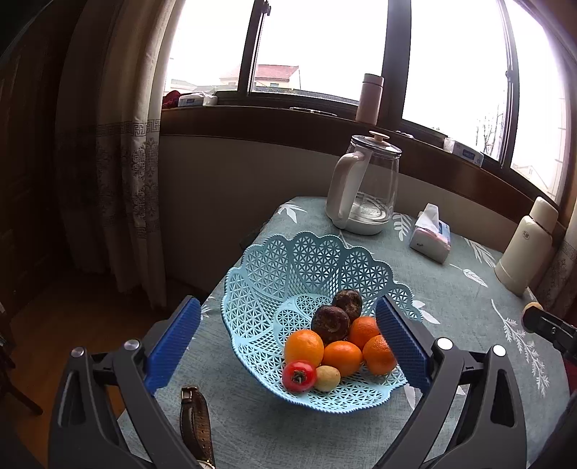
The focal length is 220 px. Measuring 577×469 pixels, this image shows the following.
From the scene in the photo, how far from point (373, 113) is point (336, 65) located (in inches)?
10.75

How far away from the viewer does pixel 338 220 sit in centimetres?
42.3

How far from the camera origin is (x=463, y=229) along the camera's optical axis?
575 millimetres

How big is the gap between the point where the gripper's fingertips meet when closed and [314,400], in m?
0.098

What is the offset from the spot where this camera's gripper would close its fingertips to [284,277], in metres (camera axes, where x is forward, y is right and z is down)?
(0.141, -0.002, 0.016)

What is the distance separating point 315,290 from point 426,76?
841 millimetres

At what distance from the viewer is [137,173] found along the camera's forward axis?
0.649 metres

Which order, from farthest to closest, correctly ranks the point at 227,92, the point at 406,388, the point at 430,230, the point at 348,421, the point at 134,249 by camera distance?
the point at 134,249 → the point at 227,92 → the point at 430,230 → the point at 406,388 → the point at 348,421

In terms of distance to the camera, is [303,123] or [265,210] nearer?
[303,123]

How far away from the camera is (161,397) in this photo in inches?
5.26

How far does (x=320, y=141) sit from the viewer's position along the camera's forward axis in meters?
0.605

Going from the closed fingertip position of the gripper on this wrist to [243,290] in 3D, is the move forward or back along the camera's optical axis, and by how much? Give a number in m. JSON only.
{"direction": "forward", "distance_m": 0.091}

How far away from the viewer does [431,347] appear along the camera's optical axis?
0.212ft

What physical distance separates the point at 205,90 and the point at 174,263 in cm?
83.2

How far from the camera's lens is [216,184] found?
760 millimetres

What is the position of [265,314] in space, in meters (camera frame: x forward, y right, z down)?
(0.234, -0.023, 0.086)

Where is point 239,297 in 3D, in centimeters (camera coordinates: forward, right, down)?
(21.1, -4.6, 6.0)

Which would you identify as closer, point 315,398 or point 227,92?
point 315,398

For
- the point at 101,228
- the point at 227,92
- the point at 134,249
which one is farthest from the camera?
the point at 101,228

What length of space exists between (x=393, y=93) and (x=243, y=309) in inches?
31.31

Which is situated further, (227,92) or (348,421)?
(227,92)

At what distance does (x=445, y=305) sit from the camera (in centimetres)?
28.3

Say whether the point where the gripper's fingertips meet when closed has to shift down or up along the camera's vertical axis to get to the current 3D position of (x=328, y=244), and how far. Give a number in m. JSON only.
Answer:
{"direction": "up", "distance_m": 0.024}

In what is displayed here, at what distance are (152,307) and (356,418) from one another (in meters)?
1.112

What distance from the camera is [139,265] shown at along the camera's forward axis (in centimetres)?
83.4

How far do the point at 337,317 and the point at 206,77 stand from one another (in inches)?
38.62

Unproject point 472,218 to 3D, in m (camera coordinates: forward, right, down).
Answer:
(0.550, 0.627, -0.062)
